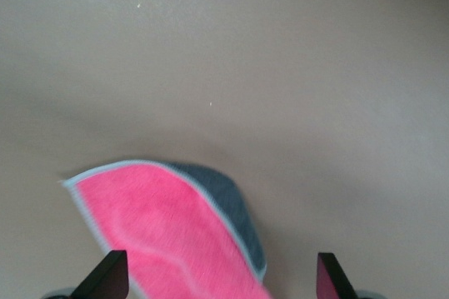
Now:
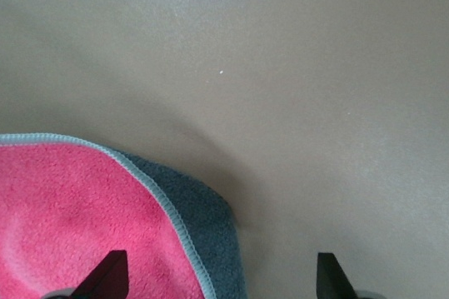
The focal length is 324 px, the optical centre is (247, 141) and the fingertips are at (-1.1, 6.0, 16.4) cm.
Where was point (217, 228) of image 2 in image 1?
[228, 192]
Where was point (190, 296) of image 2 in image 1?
[221, 233]
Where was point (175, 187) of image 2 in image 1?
[200, 175]
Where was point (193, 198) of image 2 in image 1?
[211, 178]
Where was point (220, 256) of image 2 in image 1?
[233, 208]
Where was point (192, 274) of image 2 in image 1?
[219, 222]
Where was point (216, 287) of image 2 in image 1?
[234, 225]
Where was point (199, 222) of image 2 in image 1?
[218, 192]
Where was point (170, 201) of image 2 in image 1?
[199, 184]
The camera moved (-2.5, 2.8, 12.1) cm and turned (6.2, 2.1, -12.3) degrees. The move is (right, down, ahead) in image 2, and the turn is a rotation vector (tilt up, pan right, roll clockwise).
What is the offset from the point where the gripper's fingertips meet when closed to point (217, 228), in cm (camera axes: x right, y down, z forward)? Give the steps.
In image 1: (228, 192)
Lens distortion: small, but the shift is too small to rely on once the turn is undone
Depth ≈ 17.5 cm
Right of the camera = (x − centre x) × depth / focal length = (217 − 247) × 17.5 / 324 = -1.6 cm
Down from the camera = (y − centre y) × depth / focal length = (228 − 141) × 17.5 / 324 = 4.7 cm
From the fingertips = (right, down, depth) − fingertips = (-1.6, 4.7, 17.5) − (-1.1, 6.0, 16.4) = (-0.5, -1.3, 1.1) cm
Would closing now pinch that exact spot? maybe
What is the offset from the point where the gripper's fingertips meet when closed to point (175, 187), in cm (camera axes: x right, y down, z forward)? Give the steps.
In image 1: (200, 175)
Lens distortion: small
With the camera's turn undone = (200, 175) rotated by (-6.2, -2.1, 12.3) degrees = (177, 199)
Parallax in y = 199 − 187 = 12 px
Pixels from centre = 199 − 141 = 58 px
Depth = (focal length × move down − pixels from centre × move ahead) / parallax = (324 × 2.8 − 58 × 12.1) / 12 = (907.2 − 701.8) / 12 = 205.4 / 12 = 17.1 cm
Right of the camera = (x − centre x) × depth / focal length = (175 − 247) × 17.1 / 324 = -3.8 cm
Down from the camera = (y − centre y) × depth / focal length = (187 − 141) × 17.1 / 324 = 2.4 cm
From the fingertips = (right, down, depth) − fingertips = (-3.8, 2.4, 17.1) − (-1.1, 6.0, 16.4) = (-2.7, -3.6, 0.7) cm
Would closing now pinch that exact spot? no
